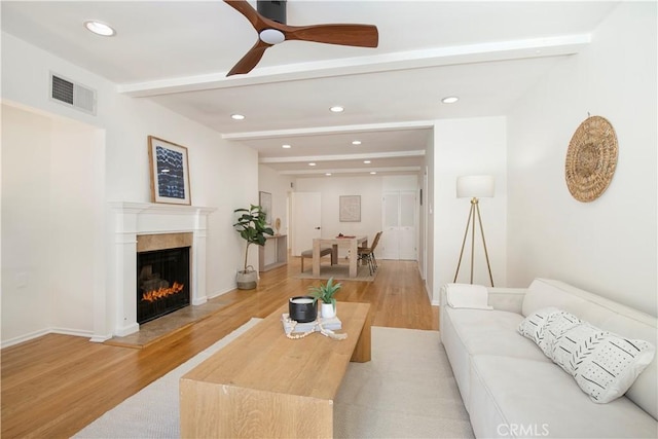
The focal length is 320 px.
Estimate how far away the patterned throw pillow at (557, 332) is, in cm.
165.3
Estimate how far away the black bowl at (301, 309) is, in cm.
198.3
